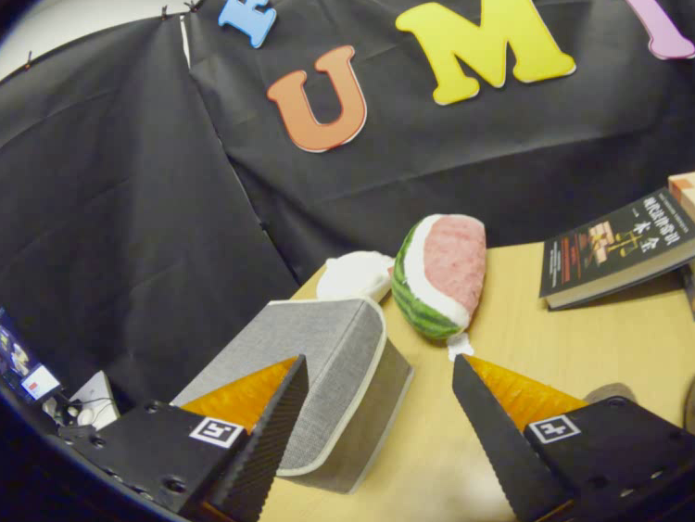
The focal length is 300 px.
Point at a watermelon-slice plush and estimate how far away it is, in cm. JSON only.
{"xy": [440, 261], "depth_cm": 46.3}
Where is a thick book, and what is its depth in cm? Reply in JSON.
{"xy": [638, 242], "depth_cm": 33.2}
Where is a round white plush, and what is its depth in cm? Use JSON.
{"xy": [354, 277], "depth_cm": 57.6}
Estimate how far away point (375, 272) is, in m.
0.588
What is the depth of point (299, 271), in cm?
115.0
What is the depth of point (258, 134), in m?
0.912
